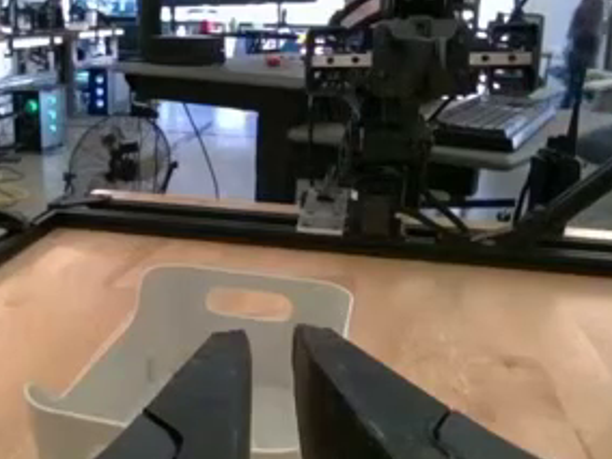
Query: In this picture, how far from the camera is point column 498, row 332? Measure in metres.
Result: 0.624
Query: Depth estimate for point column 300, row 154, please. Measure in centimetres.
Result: 128.4
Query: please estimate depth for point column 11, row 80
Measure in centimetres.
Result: 428.9
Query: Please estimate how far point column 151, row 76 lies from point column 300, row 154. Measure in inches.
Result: 14.7
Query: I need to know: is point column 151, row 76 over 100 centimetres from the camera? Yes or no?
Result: yes
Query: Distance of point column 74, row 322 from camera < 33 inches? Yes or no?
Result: yes
